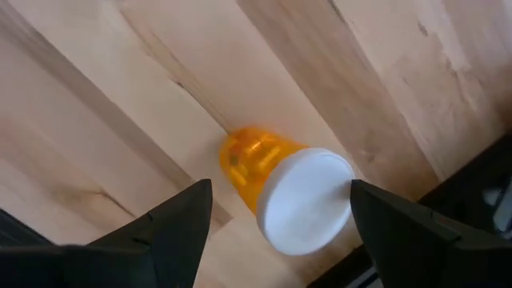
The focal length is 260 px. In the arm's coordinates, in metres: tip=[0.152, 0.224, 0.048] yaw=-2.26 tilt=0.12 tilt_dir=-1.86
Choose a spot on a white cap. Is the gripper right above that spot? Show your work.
White cap: pixel (302, 203)
Spot straight below the gripper: (285, 189)
Offset right in the image ≈ 0.007 m
Offset up in the image ≈ -0.004 m
Image right, in the arm's axes = (cos(yaw), sin(yaw)) = (cos(-2.26), sin(-2.26)) = (-0.636, -0.772)
Image up, in the arm's axes = (-sin(yaw), cos(yaw)) = (0.772, -0.636)
Move = offset right × image right + offset up × image up = 0.007 × (-0.636, -0.772) + (-0.004) × (0.772, -0.636) = (-0.008, -0.003) m
New position = tip + move = (0.152, 0.224) + (-0.008, -0.003) = (0.144, 0.221) m
Length of the move = √((-0.008)² + (-0.003)²) = 0.009 m
Lined up (within 0.02 m)? 0.009 < 0.02, so yes
